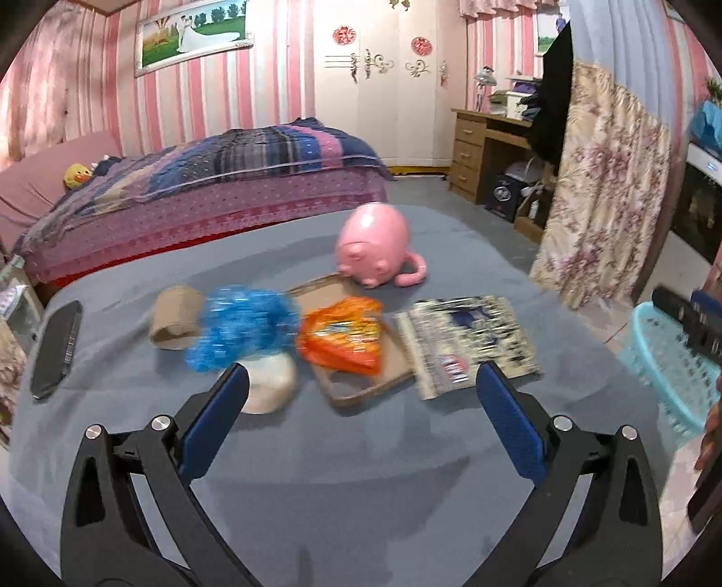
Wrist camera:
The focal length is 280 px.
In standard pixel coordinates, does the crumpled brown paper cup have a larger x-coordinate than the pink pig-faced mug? no
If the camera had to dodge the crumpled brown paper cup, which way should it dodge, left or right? right
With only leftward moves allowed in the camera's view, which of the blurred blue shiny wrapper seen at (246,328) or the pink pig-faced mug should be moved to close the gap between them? the pink pig-faced mug
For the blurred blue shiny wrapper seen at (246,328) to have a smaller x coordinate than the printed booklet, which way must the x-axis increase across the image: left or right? right
